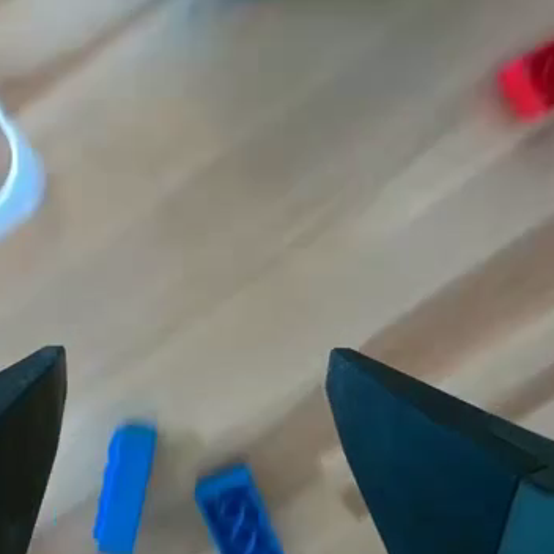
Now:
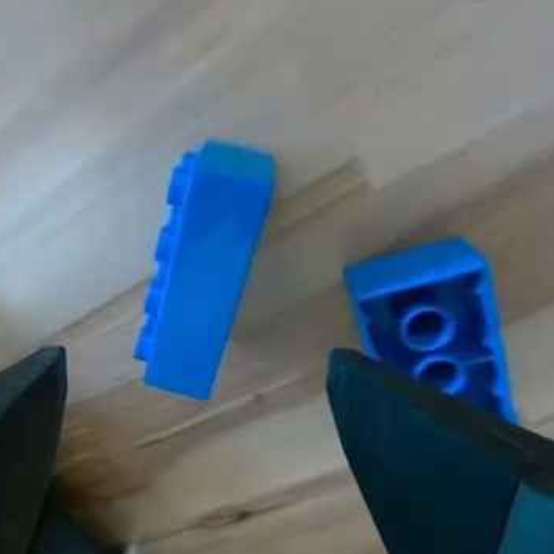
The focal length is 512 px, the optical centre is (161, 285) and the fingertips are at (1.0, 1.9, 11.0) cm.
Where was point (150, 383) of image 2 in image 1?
[101, 547]
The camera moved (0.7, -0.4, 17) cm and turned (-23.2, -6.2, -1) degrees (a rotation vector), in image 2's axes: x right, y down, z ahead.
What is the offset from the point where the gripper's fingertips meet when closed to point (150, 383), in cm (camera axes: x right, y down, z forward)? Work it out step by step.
Same point in image 1: (101, 547)
Lens distortion: too large to triangulate
Depth by eye ~ 13.7 cm
Right of the camera = (x - centre x) * depth / focal length = (150 - 161) * 13.7 / 512 = -0.3 cm
Down from the camera = (y - centre y) * depth / focal length = (383 - 285) * 13.7 / 512 = 2.6 cm
Offset = (right, down, depth) - fingertips = (-0.3, 2.6, 13.7) - (1.0, 1.9, 11.0) = (-1.3, 0.7, 2.7) cm
Between the fingers? no
